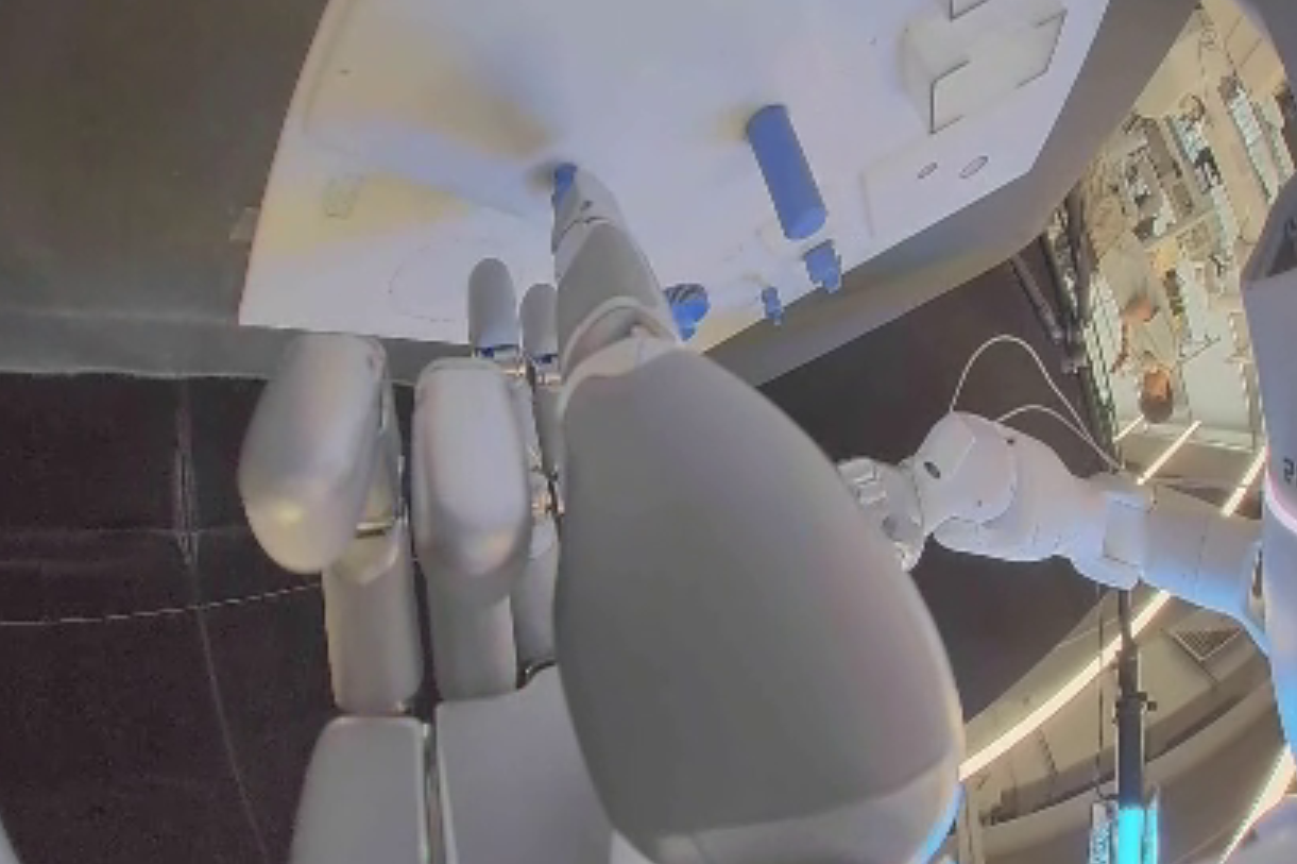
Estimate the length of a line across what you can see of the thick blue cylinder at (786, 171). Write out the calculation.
Actual size ≈ 4.1 cm
Edges: (762, 109), (810, 234)
Size in pixels = sqrt((810 - 762)^2 + (234 - 109)^2) = 134 px
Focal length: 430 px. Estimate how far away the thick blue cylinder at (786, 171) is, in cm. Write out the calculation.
Depth = focal length * actual size / size in pixels = 430 * 4.1 / 134 = 13.2 cm
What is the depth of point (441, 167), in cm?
12.4
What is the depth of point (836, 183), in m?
0.22
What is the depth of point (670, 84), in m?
0.13
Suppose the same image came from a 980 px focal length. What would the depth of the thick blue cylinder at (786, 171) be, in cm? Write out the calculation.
Depth = focal length * actual size / size in pixels = 980 * 4.1 / 134 = 30.0 cm
